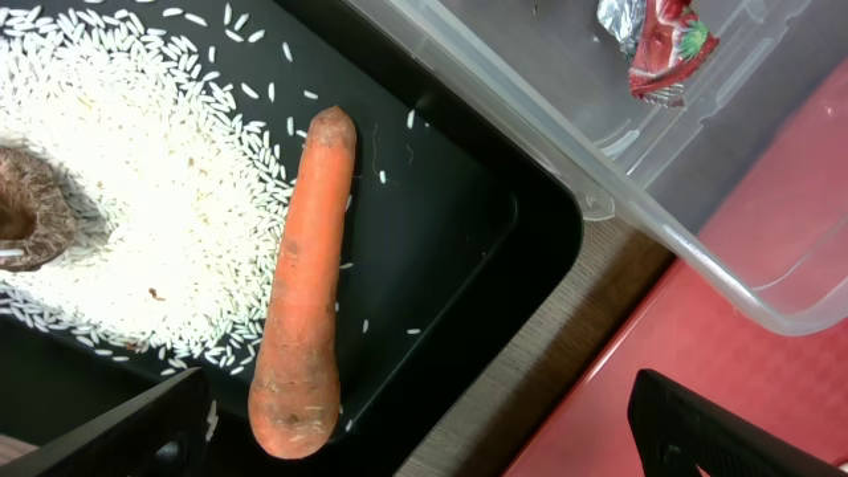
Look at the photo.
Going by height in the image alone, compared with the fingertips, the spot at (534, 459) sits lower.
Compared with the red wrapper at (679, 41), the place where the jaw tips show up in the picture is lower.
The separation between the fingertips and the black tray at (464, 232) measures 110 mm.
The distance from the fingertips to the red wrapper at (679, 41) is 155 mm.
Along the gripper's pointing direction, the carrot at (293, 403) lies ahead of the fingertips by 53 mm.
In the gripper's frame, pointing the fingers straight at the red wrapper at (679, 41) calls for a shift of 94 mm to the right and 69 mm up.
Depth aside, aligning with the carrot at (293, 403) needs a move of 52 mm to the left and 61 mm down.
